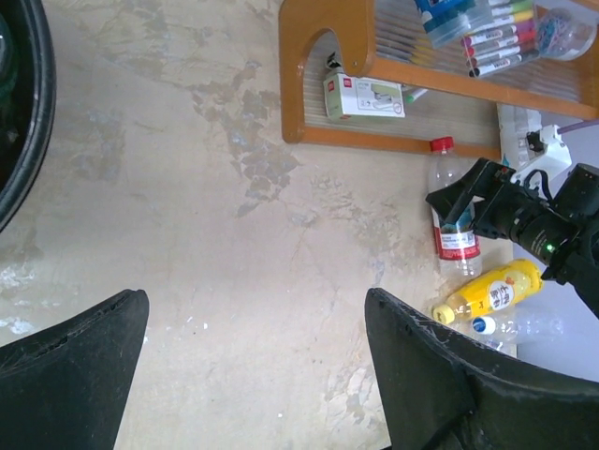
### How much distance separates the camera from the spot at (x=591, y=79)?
I'd say 65.2 cm.

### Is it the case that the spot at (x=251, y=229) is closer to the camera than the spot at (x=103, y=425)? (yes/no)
No

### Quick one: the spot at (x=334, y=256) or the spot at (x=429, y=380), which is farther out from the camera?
The spot at (x=334, y=256), it's more distant.

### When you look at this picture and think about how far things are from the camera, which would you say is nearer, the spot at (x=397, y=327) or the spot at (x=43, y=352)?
That would be the spot at (x=43, y=352).

